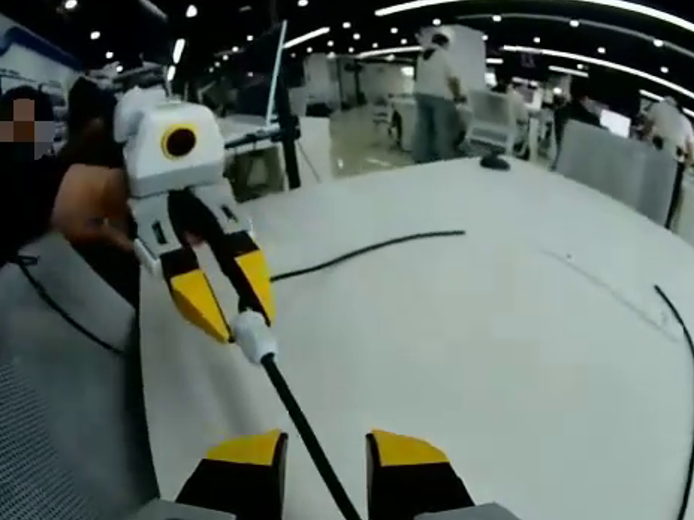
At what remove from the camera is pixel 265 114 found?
0.607 metres

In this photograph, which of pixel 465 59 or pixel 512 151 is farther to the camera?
pixel 465 59

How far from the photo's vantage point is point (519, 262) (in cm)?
41.6

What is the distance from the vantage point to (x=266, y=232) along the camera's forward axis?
0.517 metres

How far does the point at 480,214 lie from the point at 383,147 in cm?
415.8

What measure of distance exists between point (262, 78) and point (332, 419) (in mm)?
692

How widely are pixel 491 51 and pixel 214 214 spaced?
20.268ft

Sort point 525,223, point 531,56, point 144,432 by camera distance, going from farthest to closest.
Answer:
point 531,56 → point 525,223 → point 144,432

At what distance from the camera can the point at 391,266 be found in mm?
412

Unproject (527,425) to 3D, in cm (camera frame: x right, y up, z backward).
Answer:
(15.3, -13.1, -20.4)

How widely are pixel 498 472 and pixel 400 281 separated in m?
0.250

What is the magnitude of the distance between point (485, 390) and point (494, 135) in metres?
3.032

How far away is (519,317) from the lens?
31.7 cm

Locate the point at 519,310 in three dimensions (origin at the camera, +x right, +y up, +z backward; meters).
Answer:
(0.203, -0.055, -0.328)

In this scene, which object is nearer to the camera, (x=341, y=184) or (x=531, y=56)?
(x=341, y=184)

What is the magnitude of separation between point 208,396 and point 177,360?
0.064m

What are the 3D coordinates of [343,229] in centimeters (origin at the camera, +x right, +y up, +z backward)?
(-0.6, 5.0, -51.3)

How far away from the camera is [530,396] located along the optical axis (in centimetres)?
22.8

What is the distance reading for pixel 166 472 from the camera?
0.171m

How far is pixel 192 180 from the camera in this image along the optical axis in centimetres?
21.1

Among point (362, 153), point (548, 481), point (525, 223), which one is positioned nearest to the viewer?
point (548, 481)

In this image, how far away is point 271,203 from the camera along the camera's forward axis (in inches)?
24.91
